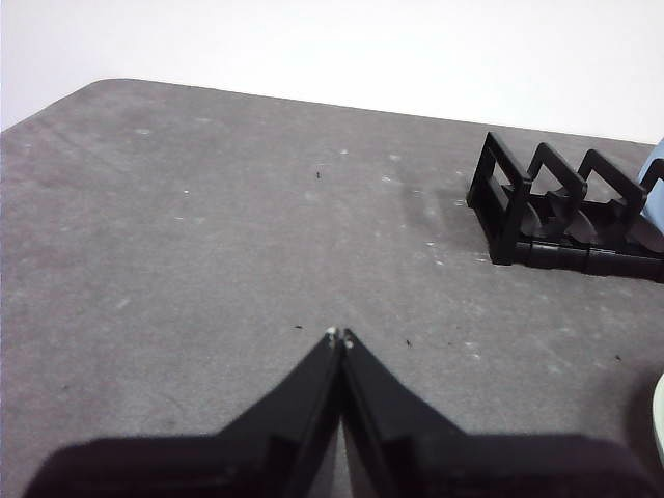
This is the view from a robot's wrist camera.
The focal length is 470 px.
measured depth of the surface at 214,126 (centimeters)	59.8
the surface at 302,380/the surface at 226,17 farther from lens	surface at 226,17
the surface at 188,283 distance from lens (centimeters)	33.4
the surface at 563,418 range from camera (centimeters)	27.4
